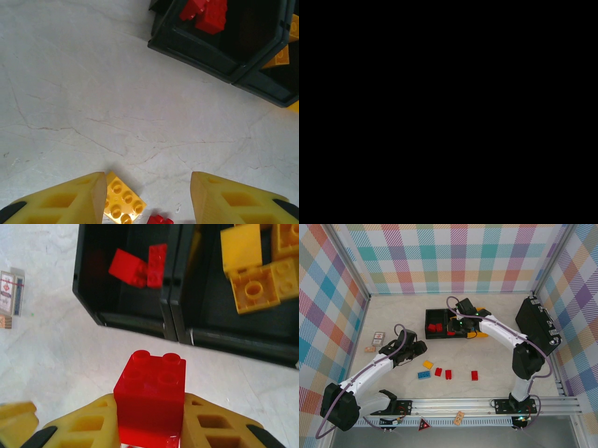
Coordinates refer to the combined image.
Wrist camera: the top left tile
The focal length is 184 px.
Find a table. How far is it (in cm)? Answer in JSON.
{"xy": [93, 93], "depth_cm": 18.1}
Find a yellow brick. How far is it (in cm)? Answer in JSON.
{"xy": [122, 203], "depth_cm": 17.4}
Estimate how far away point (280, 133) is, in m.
0.327
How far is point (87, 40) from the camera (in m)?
0.178
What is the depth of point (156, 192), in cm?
21.4
